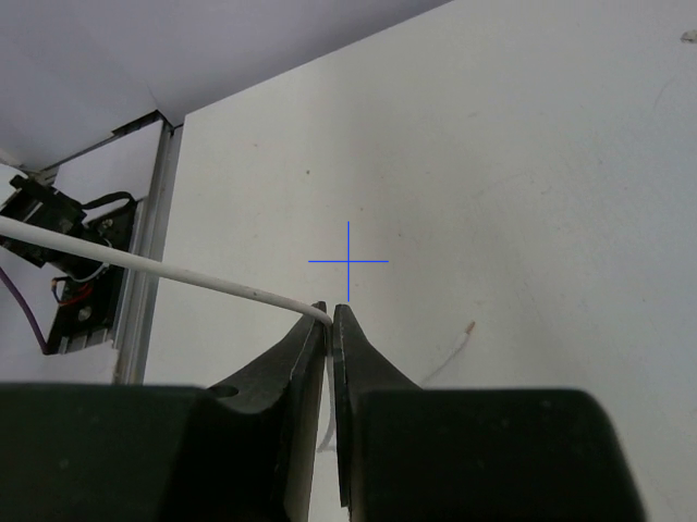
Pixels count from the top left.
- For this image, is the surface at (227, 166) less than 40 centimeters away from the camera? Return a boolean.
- false
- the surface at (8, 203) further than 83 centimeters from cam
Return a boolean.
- false
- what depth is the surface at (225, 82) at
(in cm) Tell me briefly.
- Maybe 71.8 centimeters.
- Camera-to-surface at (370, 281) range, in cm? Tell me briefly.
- Close to 41.5 centimeters.
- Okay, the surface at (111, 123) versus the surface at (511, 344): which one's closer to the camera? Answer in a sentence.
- I'd say the surface at (511, 344).
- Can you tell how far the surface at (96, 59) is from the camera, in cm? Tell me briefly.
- About 65.8 centimeters from the camera.
